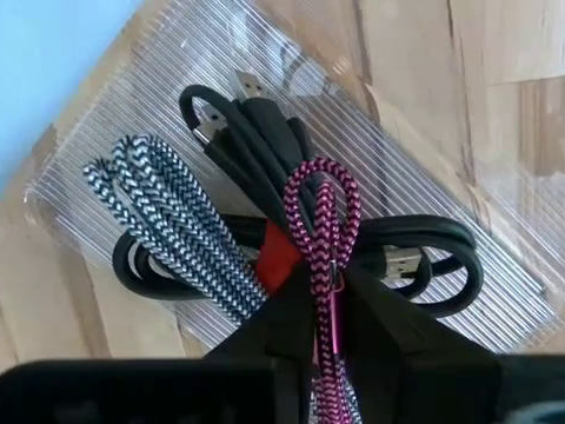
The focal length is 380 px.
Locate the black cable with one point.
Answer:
(260, 139)

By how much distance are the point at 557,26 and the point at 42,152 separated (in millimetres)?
214

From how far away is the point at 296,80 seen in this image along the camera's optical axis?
0.493 ft

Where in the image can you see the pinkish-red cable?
(320,218)

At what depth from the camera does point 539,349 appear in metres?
0.168

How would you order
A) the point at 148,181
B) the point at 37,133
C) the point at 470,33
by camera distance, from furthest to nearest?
the point at 37,133 > the point at 470,33 > the point at 148,181

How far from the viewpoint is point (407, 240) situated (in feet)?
0.436

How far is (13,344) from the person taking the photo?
18.5 cm

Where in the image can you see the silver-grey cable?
[164,212]

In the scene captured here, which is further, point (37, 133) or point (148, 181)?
point (37, 133)

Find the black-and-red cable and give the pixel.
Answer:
(445, 236)

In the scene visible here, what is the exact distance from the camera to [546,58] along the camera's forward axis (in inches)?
5.59

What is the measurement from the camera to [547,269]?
6.28 inches

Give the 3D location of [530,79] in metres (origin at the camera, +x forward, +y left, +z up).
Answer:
(0.144, -0.097, 0.052)

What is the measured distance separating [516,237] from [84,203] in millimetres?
187

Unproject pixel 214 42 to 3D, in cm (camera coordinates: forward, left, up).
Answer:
(15.0, 2.7, 6.7)

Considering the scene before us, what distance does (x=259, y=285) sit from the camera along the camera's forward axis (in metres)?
0.129

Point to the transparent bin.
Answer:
(426, 165)

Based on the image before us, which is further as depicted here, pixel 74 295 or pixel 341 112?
pixel 74 295

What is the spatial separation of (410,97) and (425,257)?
63mm

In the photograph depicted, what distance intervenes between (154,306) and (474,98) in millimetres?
164

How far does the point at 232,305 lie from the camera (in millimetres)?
125
